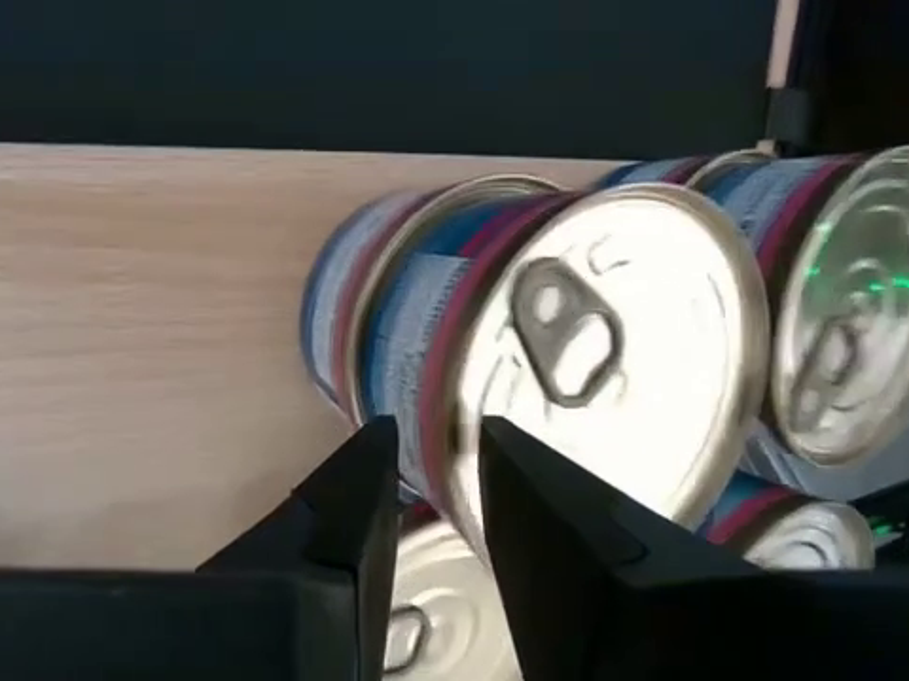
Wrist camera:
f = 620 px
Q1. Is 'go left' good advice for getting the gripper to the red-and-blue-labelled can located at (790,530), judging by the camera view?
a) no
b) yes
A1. a

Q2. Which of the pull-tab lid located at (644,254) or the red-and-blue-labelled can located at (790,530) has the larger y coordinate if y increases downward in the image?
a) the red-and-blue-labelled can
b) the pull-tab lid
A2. a

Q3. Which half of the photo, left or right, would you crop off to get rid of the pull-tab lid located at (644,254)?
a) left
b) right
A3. b

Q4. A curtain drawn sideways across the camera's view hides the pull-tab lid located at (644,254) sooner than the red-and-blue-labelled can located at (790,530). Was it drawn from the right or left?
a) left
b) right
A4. a

